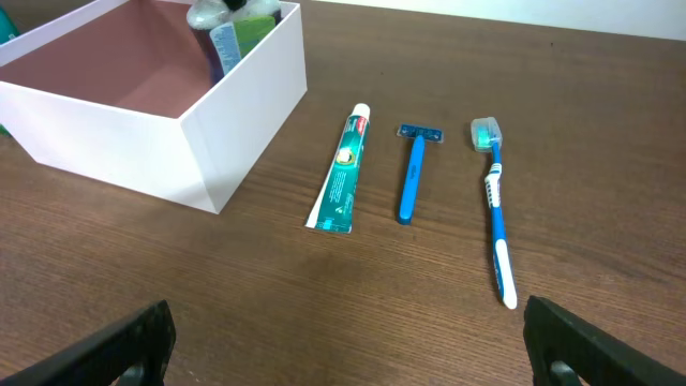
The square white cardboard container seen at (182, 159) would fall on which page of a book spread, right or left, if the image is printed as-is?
left
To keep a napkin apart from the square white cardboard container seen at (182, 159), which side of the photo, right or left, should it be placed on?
right
